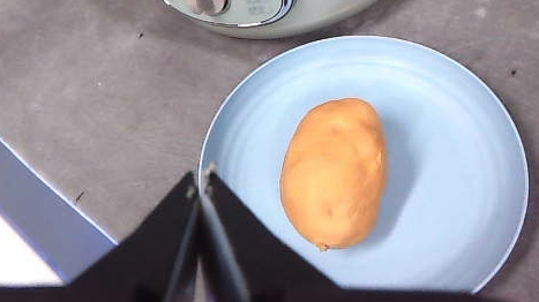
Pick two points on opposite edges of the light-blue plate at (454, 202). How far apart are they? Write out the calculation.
Actual span ≈ 19.7 cm
Edge pixels: (263, 66), (505, 258)
Span in the image = √((505 − 263)² + (258 − 66)²) = 309 px
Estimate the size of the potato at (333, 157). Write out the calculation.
Actual span ≈ 8.8 cm
Edge pixels: (333, 100), (333, 247)
Span in the image = 247 − 100 = 147 px
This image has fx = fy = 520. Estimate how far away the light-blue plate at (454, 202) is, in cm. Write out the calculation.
Depth = focal length × actual span / span in the image = 520 × 19.7 / 309 = 33.2 cm
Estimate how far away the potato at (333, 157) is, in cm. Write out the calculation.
Depth = focal length × actual span / span in the image = 520 × 8.8 / 147 = 31.1 cm
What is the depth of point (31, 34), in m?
0.54
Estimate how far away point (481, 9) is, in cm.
39.0
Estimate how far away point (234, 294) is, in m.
0.08
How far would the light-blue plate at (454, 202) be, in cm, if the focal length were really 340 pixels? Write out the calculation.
Depth = focal length × actual span / span in the image = 340 × 19.7 / 309 = 21.7 cm
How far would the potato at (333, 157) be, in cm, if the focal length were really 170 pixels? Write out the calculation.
Depth = focal length × actual span / span in the image = 170 × 8.8 / 147 = 10.2 cm
